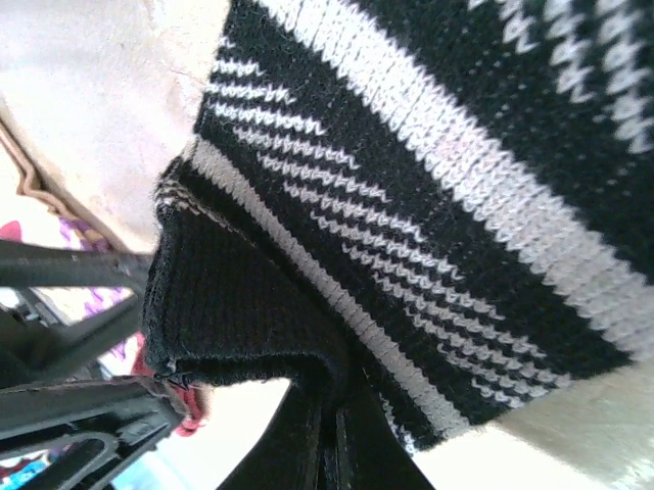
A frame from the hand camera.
The real-world distance between pixel (195, 88) and pixel (134, 221) is approximately 83 mm.
From where the picture was taken, pixel (283, 273) is about 86 mm away.
The segment joining pixel (496, 218) and pixel (226, 109) has a length of 54 mm.
In the comparison between pixel (226, 109) and pixel (195, 88), the closer to the camera is pixel (226, 109).
